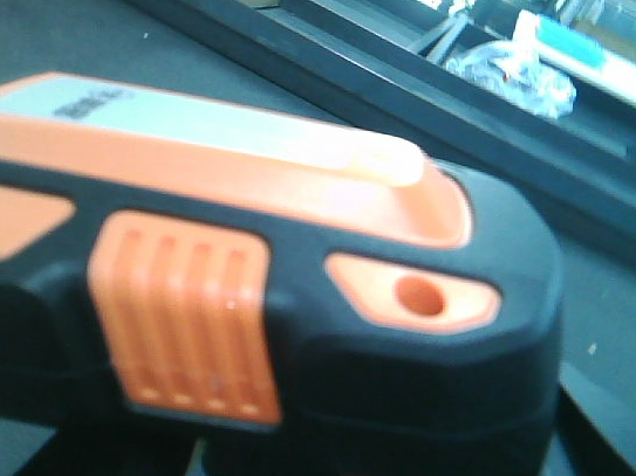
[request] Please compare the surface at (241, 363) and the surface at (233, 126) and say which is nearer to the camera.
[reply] The surface at (241, 363).
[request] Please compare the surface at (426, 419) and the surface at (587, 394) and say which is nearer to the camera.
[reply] The surface at (426, 419).
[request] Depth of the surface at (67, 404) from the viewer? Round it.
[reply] 0.07 meters.
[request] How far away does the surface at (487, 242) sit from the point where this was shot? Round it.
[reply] 0.07 meters.
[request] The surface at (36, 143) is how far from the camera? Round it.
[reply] 0.08 meters.
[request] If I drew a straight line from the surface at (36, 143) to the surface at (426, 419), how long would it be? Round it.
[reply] 0.06 meters.
